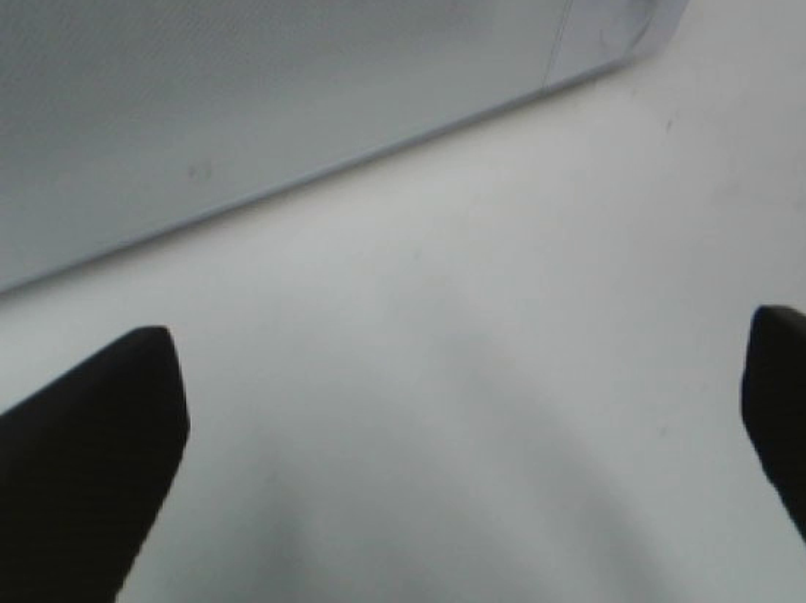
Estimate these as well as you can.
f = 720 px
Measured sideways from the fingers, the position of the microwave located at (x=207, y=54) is 0.073 m left.
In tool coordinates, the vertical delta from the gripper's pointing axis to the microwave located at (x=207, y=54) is 0.043 m up.
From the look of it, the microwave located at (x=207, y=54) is 0.209 m from the camera.
